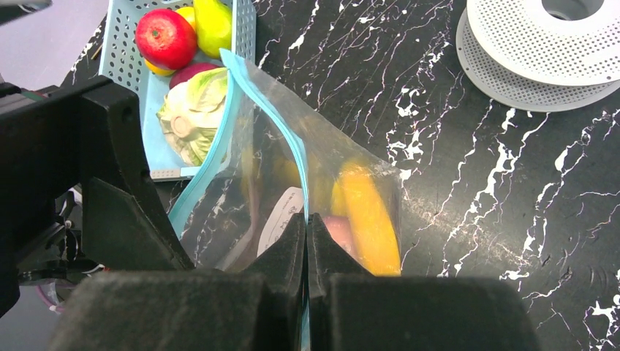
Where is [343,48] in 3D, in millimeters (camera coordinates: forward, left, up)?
(447, -46, 184)

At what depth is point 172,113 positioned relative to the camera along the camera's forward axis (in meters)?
0.401

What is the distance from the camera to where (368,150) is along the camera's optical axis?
40.9 centimetres

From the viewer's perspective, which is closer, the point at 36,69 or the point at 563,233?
the point at 563,233

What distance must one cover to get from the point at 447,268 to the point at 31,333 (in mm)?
614

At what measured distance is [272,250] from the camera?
0.098m

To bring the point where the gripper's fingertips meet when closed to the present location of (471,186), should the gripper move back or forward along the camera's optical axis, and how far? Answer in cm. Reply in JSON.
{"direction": "forward", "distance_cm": 22.1}

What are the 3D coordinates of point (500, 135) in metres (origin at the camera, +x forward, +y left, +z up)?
(0.373, -0.226, 0.051)

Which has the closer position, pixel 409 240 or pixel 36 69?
pixel 409 240

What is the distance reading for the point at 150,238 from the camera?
6.17 inches

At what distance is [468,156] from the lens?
37.8cm

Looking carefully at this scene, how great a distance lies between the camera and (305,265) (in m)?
0.092

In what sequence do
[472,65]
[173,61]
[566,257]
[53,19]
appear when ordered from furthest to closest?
1. [53,19]
2. [173,61]
3. [472,65]
4. [566,257]

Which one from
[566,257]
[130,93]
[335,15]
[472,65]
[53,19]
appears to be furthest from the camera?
[53,19]

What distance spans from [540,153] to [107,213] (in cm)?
42.0

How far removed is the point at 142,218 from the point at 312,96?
0.333 meters

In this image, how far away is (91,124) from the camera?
0.429ft

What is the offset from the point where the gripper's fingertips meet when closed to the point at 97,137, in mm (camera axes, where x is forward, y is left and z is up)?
(-16, 89, 36)

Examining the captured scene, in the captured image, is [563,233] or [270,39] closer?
[563,233]

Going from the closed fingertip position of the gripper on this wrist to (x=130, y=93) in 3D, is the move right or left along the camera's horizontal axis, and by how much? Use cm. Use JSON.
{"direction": "left", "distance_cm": 7.7}

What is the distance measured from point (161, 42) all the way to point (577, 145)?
518 millimetres

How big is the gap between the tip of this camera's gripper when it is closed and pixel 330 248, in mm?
50

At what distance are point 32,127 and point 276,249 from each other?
98mm

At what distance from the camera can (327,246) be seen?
10.2 cm

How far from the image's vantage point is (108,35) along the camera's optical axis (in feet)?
1.479

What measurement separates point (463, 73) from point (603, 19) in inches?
5.18

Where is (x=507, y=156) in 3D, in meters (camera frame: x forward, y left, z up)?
(0.367, -0.230, 0.026)
